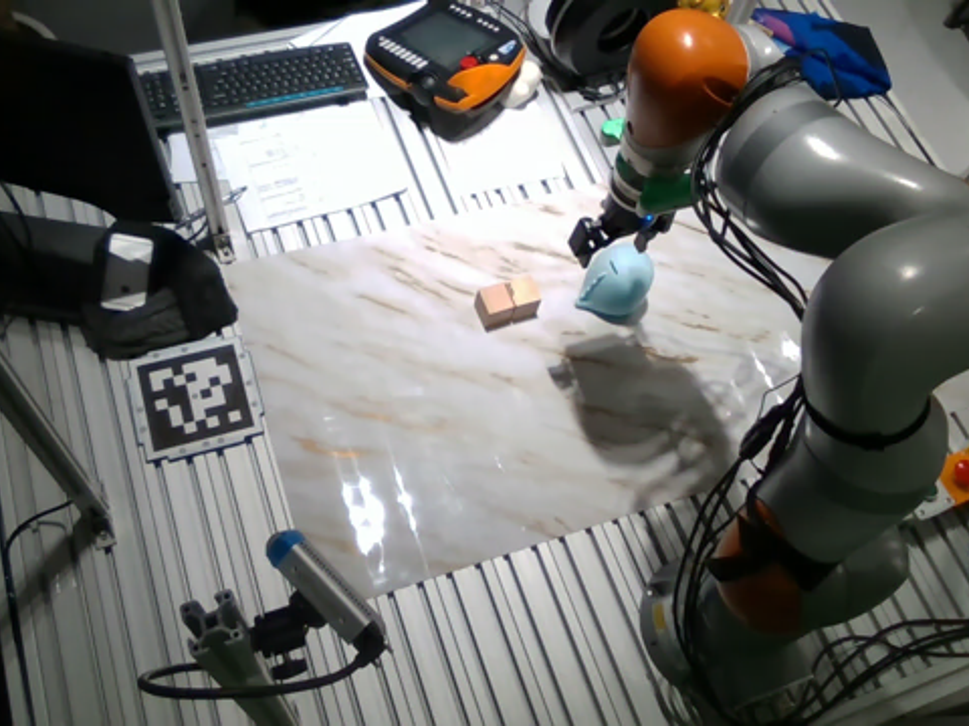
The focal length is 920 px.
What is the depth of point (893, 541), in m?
1.005
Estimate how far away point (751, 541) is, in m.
0.947
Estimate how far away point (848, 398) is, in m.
0.759
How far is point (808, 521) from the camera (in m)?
0.896
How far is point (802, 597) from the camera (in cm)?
93.3
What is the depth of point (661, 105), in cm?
98.9
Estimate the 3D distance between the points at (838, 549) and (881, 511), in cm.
6.2
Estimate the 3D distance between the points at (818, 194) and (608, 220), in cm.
43.5
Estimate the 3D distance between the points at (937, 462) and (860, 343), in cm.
19.4
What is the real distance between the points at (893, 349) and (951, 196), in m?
0.167
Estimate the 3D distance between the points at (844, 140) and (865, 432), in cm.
26.3
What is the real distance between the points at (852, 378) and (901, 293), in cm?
7.9
